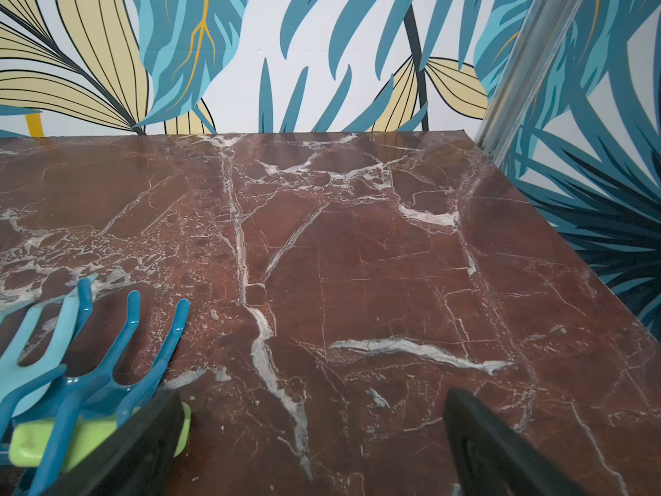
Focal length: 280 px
Judging from the image, how far is the spot at pixel [159, 351] from the spot at pixel [553, 167]?
(a) 48cm (b) 23cm
Answer:
a
In this picture, how far from the camera is the spot at pixel [400, 28]?
(a) 94cm (b) 58cm (c) 152cm (d) 36cm
Answer:
d
Let me know the depth of the spot at pixel [159, 351].
(a) 19cm (b) 91cm (c) 42cm
Answer:
a
Find the depth of the spot at pixel [219, 333].
(a) 15cm (b) 21cm
Answer:
b
Taking 40cm as the threshold, is the spot at pixel [171, 256] beyond it from the camera?
(a) Yes (b) No
Answer:
b
What's the range from the camera to the spot at pixel [132, 145]?
(a) 38cm (b) 82cm (c) 56cm
Answer:
a
Who's farther from the camera here, the spot at pixel [553, 167] or the spot at pixel [230, 324]?
(a) the spot at pixel [230, 324] (b) the spot at pixel [553, 167]
Answer:
b
